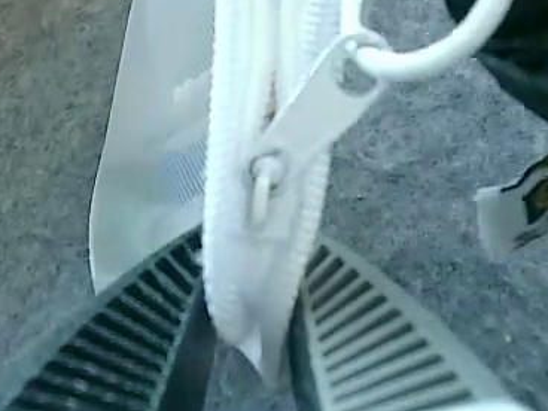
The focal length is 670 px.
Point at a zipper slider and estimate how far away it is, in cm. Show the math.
Position in the image: (326, 106)
Edges: (247, 222), (374, 33)
Size in the image = √((374 - 247)² + (222 - 33)²) = 228 px
Real size ≈ 3.5 cm
Distance from the camera = focal length · real size / size in the image = 670 · 3.5 / 228 = 10.3 cm
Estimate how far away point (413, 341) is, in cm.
9.6
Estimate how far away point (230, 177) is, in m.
0.103
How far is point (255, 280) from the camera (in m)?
0.110
